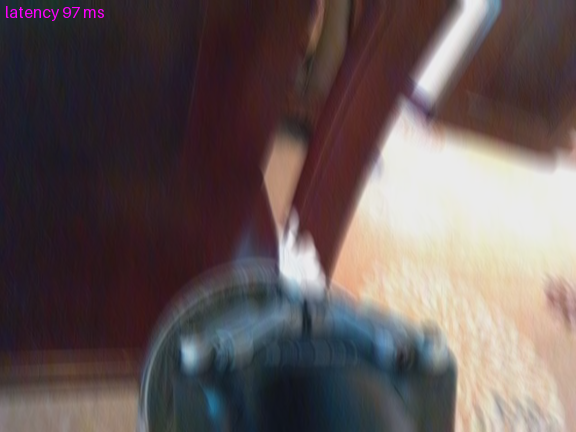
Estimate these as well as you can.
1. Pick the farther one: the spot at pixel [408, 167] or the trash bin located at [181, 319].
the spot at pixel [408, 167]
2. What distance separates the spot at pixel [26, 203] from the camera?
~58 cm
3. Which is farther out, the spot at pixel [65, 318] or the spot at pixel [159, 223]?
the spot at pixel [159, 223]
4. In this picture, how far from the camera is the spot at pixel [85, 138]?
~63 cm
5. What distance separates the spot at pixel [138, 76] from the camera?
~60 cm
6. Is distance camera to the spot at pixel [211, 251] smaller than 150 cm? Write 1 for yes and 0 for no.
1
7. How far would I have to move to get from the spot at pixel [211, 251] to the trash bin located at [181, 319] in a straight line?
~33 cm
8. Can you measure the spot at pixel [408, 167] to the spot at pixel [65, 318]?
~120 cm
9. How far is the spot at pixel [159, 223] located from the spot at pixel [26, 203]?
~21 cm
